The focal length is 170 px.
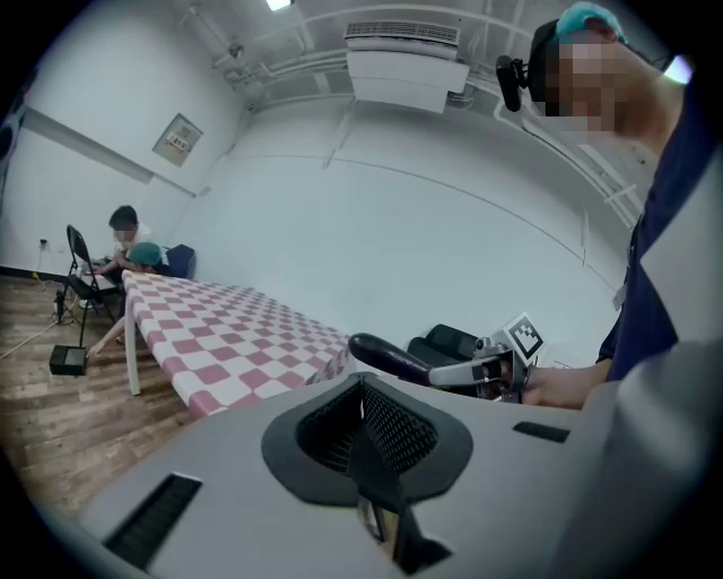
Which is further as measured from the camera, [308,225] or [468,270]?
[308,225]

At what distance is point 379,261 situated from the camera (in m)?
1.191

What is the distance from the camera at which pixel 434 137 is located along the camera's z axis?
1201 millimetres

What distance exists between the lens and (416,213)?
117.0cm

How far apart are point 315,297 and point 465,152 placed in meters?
1.837

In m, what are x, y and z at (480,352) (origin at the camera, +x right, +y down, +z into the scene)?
(0.201, 0.105, 0.240)

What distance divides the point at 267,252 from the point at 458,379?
5.159 feet

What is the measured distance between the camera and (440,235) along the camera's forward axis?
3.703 feet

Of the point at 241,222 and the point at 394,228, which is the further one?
the point at 241,222

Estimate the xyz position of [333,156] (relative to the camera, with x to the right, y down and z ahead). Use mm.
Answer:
(-246, -1240, 1344)

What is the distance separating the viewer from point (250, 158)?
157.0 centimetres

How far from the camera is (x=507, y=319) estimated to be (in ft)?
3.293

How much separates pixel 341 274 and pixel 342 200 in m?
0.607

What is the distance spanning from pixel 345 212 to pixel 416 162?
0.757 m

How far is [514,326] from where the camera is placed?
19.9 centimetres

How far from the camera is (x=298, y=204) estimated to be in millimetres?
1353

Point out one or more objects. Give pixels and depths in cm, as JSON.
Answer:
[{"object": "eggplant", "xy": [389, 357], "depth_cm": 25.4}, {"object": "table", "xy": [215, 329], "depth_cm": 51.4}]

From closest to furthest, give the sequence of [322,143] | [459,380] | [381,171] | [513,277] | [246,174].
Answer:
[459,380], [513,277], [381,171], [322,143], [246,174]
